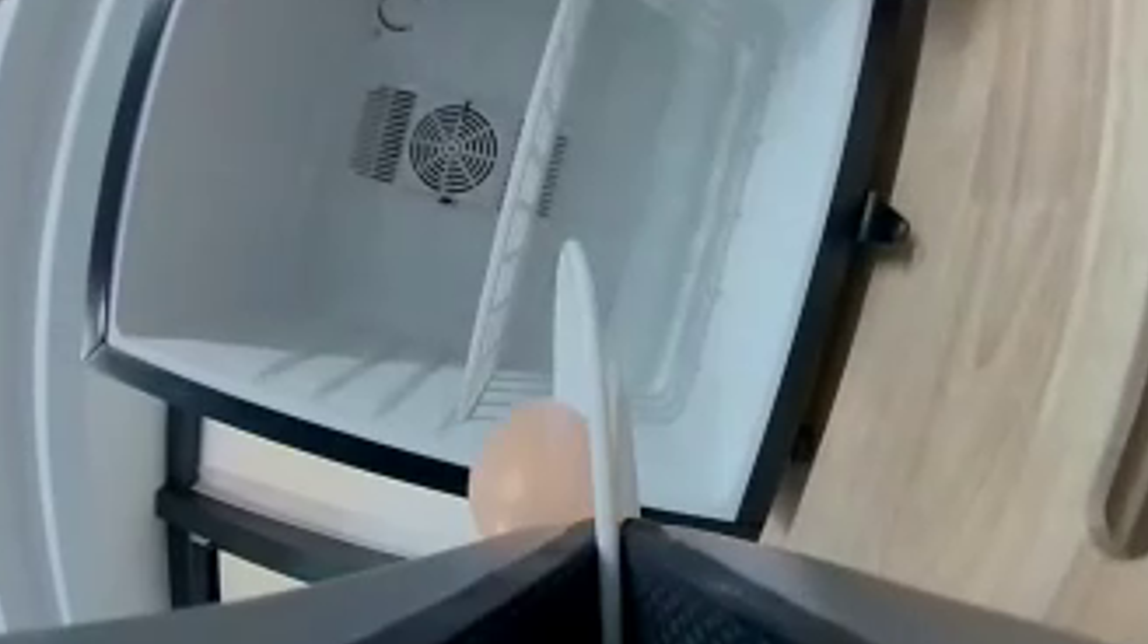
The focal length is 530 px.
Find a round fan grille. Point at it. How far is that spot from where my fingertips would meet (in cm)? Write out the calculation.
Where the fingertips would meet: pixel (590, 516), depth ≈ 10.7 cm
Round fan grille: pixel (456, 145), depth ≈ 46.4 cm
Ahead = object depth − fingertip depth = 46.4 − 10.7 = 35.7 cm
Right of the fingertips ≈ -14.5 cm
Down from the fingertips ≈ -16.5 cm
Straight-line distance = √(ahead² + right² + down²) = √(35.7² + (-14.5)² + (-16.5)²) = 41.9 cm
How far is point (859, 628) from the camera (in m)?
0.063
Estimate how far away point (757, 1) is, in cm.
38.9
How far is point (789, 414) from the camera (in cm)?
29.8
